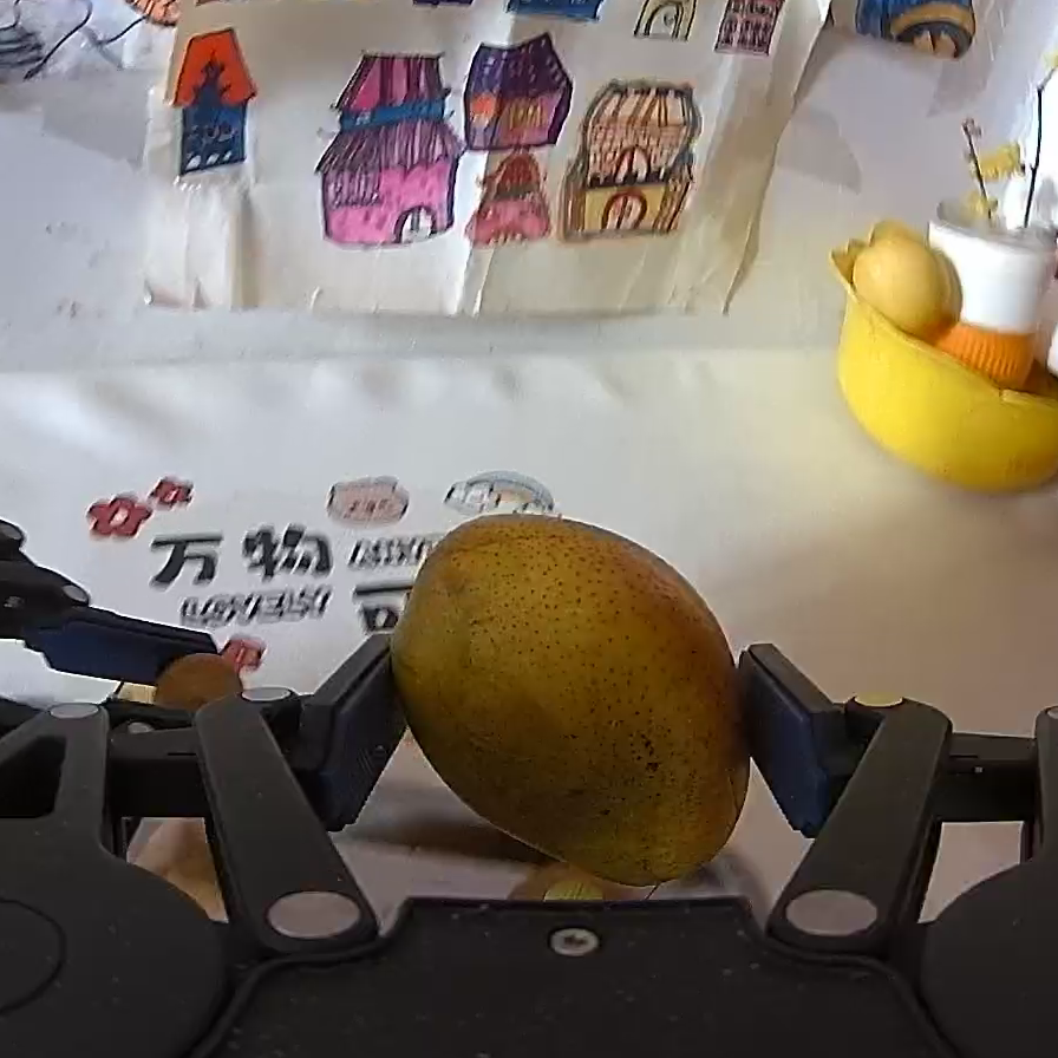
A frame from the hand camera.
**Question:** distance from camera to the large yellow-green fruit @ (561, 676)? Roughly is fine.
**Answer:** about 0.11 m

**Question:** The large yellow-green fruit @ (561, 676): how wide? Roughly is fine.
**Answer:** about 0.06 m

